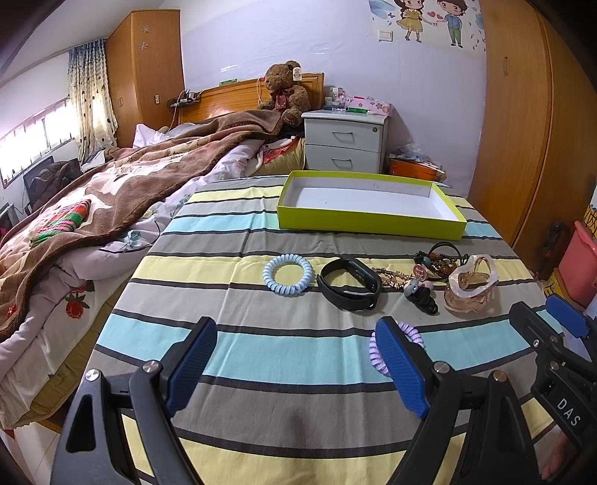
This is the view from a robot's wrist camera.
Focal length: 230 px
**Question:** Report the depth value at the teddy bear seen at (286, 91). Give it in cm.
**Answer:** Close to 106.4 cm.

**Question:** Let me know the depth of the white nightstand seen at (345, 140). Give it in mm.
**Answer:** The white nightstand seen at (345, 140) sits about 979 mm away.

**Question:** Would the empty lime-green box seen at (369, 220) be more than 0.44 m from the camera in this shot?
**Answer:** No.

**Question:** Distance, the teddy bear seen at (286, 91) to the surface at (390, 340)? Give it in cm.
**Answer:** Roughly 138.1 cm in a straight line.

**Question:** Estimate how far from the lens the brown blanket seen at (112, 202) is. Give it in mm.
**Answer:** Roughly 614 mm from the viewpoint.

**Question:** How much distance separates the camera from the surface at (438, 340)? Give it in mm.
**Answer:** It's about 172 mm away.

